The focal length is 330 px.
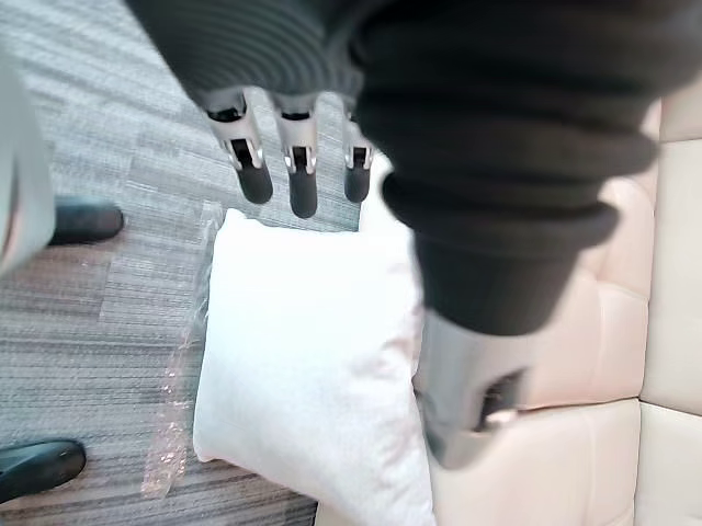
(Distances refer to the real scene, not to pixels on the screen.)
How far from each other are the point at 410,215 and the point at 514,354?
0.044 meters

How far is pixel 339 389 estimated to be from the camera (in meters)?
0.352

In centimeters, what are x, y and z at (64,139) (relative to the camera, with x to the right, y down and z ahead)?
(-41.3, -18.3, 46.5)

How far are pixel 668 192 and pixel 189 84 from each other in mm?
1109

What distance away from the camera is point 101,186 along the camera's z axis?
487 millimetres

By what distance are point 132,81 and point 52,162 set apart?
0.554 ft

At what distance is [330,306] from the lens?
373 mm

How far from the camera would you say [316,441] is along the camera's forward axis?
35.7 centimetres

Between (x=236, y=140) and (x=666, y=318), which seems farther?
(x=666, y=318)

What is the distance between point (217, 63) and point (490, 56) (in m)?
0.055

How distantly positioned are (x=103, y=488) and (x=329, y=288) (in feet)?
1.509

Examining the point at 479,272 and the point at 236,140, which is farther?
the point at 236,140

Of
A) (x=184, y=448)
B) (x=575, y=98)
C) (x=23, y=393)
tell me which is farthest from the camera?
(x=184, y=448)

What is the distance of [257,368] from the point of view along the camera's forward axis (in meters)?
0.412

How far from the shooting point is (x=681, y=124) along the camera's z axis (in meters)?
0.819

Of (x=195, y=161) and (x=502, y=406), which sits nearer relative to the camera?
(x=502, y=406)

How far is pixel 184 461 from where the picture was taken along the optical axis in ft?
1.754

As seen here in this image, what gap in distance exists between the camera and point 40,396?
44.5 centimetres

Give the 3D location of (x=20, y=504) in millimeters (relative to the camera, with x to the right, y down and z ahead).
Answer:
(-454, 314, 431)

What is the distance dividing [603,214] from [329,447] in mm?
358

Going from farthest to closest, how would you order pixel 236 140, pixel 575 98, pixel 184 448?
pixel 184 448 → pixel 236 140 → pixel 575 98

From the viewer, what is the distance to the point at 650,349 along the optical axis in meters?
0.797

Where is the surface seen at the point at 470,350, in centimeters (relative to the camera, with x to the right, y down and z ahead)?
(2.6, 1.9, 7.8)
